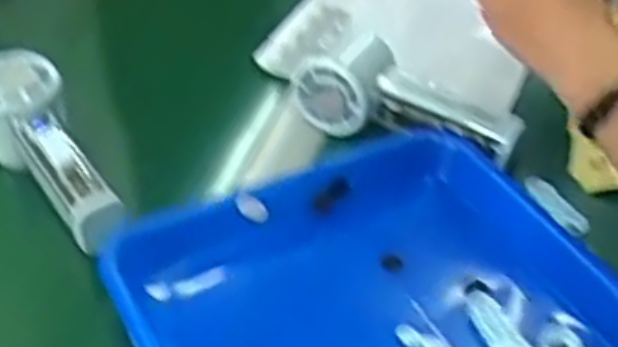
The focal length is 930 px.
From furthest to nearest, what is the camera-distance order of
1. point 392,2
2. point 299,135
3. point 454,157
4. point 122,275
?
point 392,2
point 299,135
point 454,157
point 122,275

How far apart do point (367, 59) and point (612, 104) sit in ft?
0.556

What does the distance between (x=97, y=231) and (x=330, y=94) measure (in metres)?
0.179

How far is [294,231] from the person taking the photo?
56.4 centimetres

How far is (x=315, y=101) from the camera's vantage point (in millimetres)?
637

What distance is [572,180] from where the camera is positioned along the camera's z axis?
59.9cm

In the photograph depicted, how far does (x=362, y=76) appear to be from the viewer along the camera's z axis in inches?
24.30

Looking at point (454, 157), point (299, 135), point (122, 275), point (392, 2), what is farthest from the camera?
point (392, 2)

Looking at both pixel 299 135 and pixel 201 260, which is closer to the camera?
pixel 201 260

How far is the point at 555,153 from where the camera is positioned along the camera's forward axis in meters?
0.627

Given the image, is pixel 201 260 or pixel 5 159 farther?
pixel 5 159

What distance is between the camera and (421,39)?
2.537 feet

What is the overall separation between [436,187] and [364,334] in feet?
0.369

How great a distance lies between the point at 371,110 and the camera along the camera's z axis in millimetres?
639

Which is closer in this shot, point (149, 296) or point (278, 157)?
point (149, 296)

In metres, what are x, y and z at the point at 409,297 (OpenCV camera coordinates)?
(0.057, 0.071, 0.532)

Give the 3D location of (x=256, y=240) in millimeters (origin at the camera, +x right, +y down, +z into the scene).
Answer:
(-31, 40, 555)

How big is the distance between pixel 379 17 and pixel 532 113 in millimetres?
215

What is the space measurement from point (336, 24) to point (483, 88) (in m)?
0.136

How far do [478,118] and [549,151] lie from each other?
0.059 metres

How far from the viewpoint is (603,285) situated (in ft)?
1.634

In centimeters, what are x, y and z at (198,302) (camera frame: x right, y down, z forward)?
(-6.3, 7.3, 53.3)

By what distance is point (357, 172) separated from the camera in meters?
0.598
